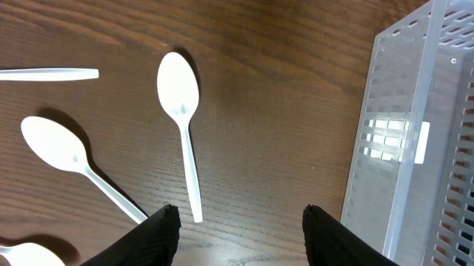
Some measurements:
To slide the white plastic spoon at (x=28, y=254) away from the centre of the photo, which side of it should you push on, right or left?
right
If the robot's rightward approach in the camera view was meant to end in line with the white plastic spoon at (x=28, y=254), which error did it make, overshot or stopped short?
overshot
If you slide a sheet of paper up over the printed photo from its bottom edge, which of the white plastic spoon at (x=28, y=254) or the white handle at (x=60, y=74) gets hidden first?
the white plastic spoon
